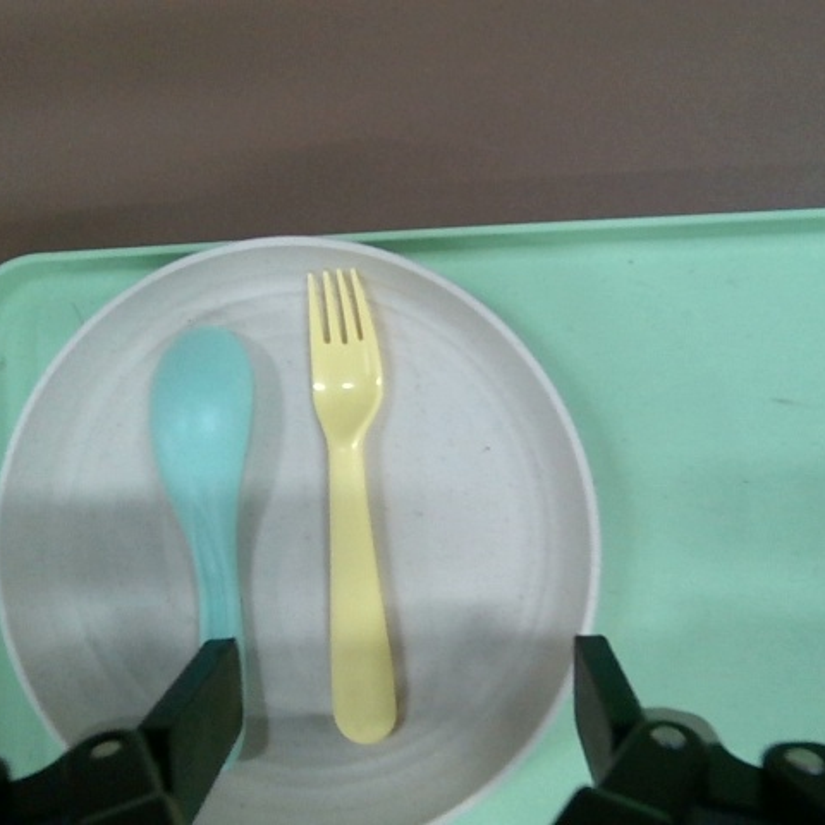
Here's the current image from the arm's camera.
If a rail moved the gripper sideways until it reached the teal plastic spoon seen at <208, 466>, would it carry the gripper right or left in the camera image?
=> left
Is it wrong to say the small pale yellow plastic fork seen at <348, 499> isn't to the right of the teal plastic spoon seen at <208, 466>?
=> yes
